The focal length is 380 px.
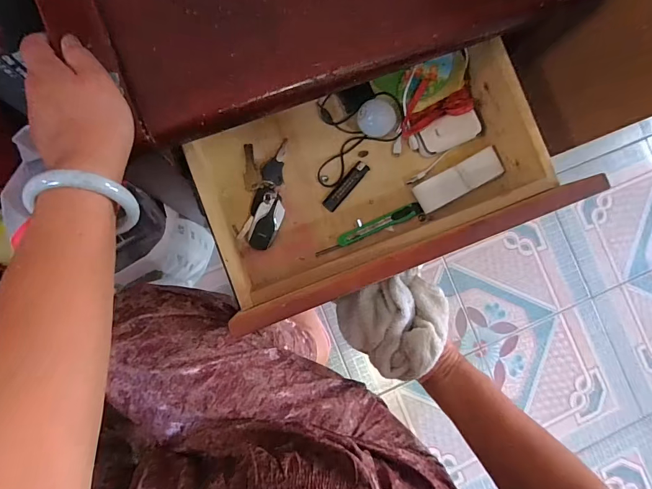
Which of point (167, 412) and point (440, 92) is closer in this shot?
point (167, 412)

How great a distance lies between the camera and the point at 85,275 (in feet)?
0.782

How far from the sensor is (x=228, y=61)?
0.336 m

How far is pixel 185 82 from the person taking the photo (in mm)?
327

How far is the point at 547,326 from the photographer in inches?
35.00

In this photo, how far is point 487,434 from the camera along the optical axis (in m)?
0.418

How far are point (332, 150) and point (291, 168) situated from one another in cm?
6.0

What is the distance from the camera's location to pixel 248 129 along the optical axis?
48.3cm

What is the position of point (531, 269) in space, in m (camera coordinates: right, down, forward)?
(0.480, 0.058, 0.902)

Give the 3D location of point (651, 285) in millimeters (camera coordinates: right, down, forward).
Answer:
(770, 97, 927)

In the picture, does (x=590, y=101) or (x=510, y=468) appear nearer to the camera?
(x=510, y=468)

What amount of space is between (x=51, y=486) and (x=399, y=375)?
0.340 meters

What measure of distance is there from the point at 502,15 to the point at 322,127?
0.748 ft

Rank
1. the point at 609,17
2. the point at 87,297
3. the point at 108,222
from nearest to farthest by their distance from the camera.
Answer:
the point at 87,297
the point at 108,222
the point at 609,17

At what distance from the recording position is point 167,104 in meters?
0.319

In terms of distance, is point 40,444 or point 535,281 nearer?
point 40,444

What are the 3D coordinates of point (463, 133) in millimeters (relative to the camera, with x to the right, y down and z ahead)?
(183, -148, 509)

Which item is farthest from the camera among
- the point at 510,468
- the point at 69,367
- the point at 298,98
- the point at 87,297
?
the point at 510,468

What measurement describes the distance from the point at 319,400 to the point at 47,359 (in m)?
0.275

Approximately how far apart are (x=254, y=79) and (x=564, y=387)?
0.933 meters

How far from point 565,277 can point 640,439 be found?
1.309 ft

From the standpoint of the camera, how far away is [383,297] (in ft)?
1.450

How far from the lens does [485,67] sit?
19.17 inches
